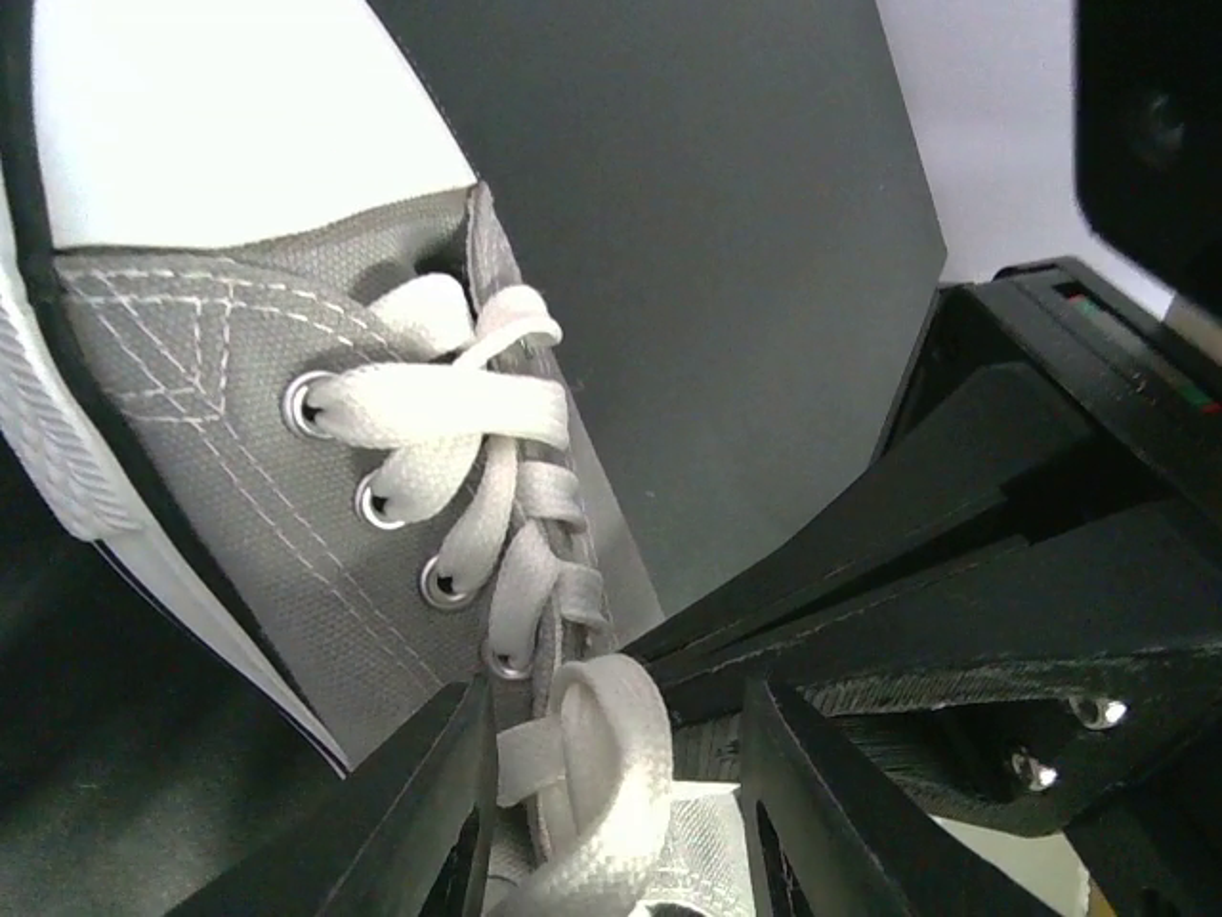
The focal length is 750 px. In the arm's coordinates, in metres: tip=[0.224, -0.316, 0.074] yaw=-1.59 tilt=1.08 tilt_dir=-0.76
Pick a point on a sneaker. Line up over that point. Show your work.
Sneaker: at (281, 386)
Where the gripper would land: (564, 718)
Offset right in the picture ~ -0.036 m
Offset up in the picture ~ 0.041 m
Picture right, in the arm's axes = (cos(yaw), sin(yaw)) = (cos(-1.59), sin(-1.59)) = (-0.019, -1.000)
Picture up, in the arm's axes = (-sin(yaw), cos(yaw)) = (1.000, -0.019)
Move = offset right * picture right + offset up * picture up = -0.036 * (-0.019, -1.000) + 0.041 * (1.000, -0.019) = (0.042, 0.035) m
New position = tip + move = (0.224, -0.316) + (0.042, 0.035) = (0.266, -0.281) m
Distance to move = sqrt(0.042**2 + 0.035**2) = 0.055 m
Lined up to begin with (within 0.02 m)? 0.055 >= 0.02, so no
